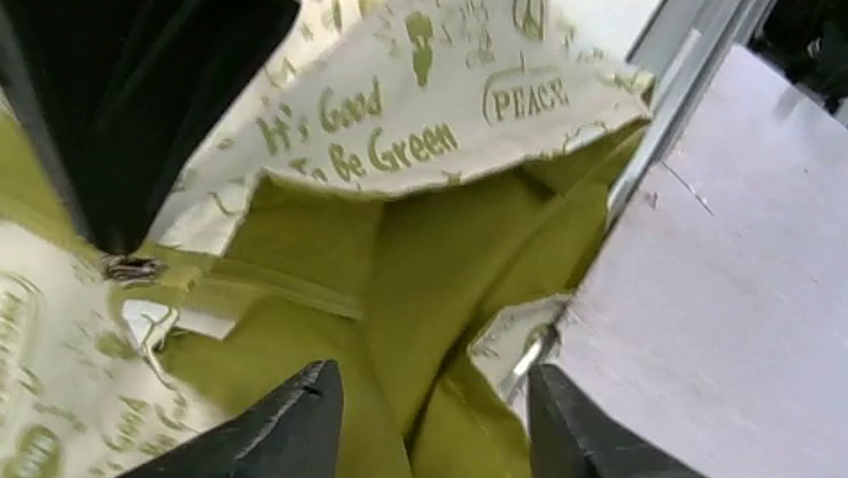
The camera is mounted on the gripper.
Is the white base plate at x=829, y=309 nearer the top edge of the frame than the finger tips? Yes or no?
yes
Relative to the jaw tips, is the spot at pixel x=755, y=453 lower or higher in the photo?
lower
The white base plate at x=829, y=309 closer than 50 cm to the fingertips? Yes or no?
yes
